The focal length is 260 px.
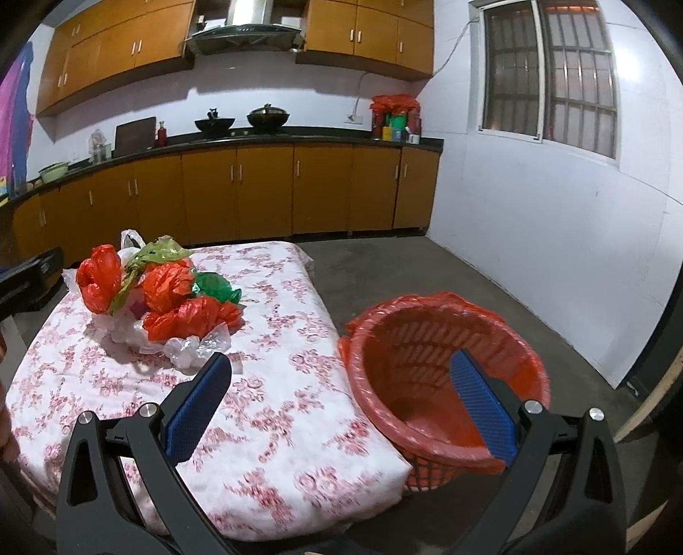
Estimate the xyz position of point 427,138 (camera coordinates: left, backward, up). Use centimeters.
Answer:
(-74.3, -195.8, 120.1)

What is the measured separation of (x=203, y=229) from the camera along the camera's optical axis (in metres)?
1.613

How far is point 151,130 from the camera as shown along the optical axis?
148.8 cm

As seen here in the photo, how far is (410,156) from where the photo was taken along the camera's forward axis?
1.815m

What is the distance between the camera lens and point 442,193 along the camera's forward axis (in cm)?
194.0

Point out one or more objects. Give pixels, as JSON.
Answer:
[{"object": "barred window", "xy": [551, 73]}, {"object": "red bag", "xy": [444, 376]}]

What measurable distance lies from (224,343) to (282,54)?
237.4 centimetres

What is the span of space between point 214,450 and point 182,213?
173.3 centimetres

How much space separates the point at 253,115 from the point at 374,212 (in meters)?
1.172

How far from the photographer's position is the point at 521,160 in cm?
118.5

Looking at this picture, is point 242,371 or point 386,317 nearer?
point 242,371

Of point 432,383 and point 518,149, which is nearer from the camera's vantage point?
point 432,383

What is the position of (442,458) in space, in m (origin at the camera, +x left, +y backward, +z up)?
(-0.092, -0.186, -0.165)

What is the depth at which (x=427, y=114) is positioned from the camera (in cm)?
190.8

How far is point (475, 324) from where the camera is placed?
1.291ft

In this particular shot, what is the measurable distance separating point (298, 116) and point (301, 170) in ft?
2.304

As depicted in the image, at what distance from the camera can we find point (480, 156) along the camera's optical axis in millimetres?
1496

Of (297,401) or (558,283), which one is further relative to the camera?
(558,283)
